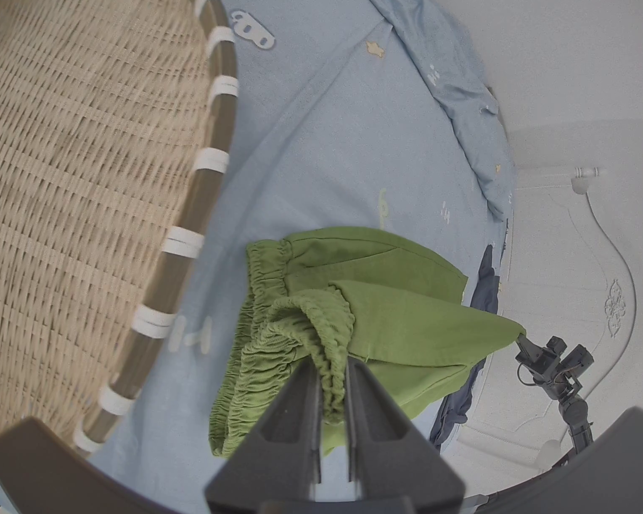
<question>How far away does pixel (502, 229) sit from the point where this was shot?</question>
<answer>788 millimeters or so.</answer>
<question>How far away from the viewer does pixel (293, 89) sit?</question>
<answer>It's about 163 millimeters away.</answer>
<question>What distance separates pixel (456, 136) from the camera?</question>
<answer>415 millimeters.</answer>
